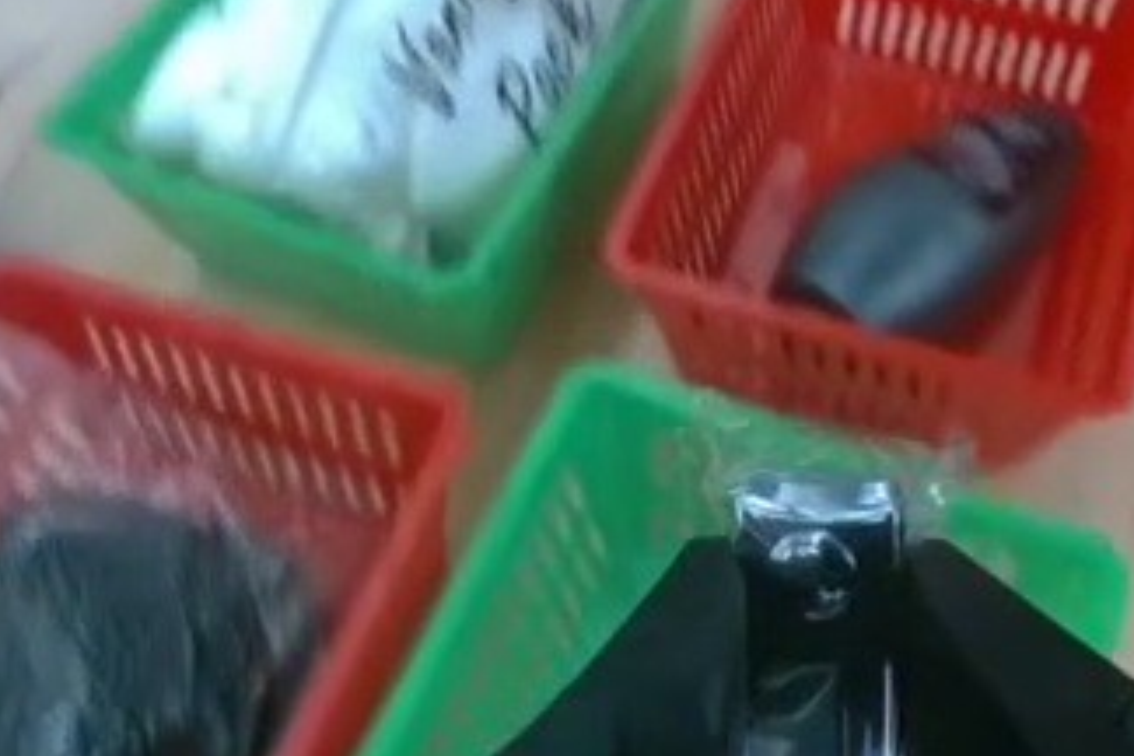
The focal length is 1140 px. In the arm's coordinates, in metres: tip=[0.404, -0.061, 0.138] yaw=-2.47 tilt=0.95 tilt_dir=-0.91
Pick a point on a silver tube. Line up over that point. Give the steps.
Silver tube: pixel (806, 596)
Spot straight below the gripper: (833, 593)
Error right in the picture ≈ -0.004 m
Error up in the picture ≈ -0.007 m
Picture right, in the arm's axes = (cos(yaw), sin(yaw)) = (cos(-2.47), sin(-2.47)) = (-0.783, -0.622)
Picture up, in the arm's axes = (-sin(yaw), cos(yaw)) = (0.622, -0.783)
Move = error right × picture right + error up × picture up = -0.004 × (-0.783, -0.622) + (-0.007) × (0.622, -0.783) = (-0.001, 0.008) m
Target = tip + move = (0.404, -0.061) + (-0.001, 0.008) = (0.403, -0.053) m
Length of the move = √((-0.001)² + 0.008²) = 0.008 m
Already lined up (within 0.02 m)? 0.008 < 0.02, so yes
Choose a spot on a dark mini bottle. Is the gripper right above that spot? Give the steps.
Dark mini bottle: pixel (925, 218)
Spot straight below the gripper: (833, 593)
Error right in the picture ≈ 0.036 m
Error up in the picture ≈ 0.136 m
Picture right, in the arm's axes = (cos(yaw), sin(yaw)) = (cos(-2.47), sin(-2.47)) = (-0.783, -0.622)
Picture up, in the arm's axes = (-sin(yaw), cos(yaw)) = (0.622, -0.783)
Move = error right × picture right + error up × picture up = 0.036 × (-0.783, -0.622) + 0.136 × (0.622, -0.783) = (0.056, -0.129) m
Target = tip + move = (0.404, -0.061) + (0.056, -0.129) = (0.460, -0.190) m
Length of the move = √(0.056² + (-0.129)²) = 0.141 m
Lined up (within 0.02 m)? 0.141 ≥ 0.02, so no
